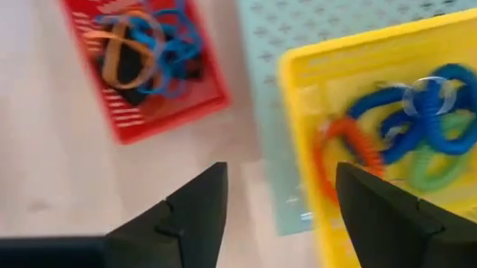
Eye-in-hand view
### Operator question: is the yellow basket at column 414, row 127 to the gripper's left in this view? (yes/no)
no

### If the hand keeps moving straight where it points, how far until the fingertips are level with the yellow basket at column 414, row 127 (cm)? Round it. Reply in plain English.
Around 8 cm to go.

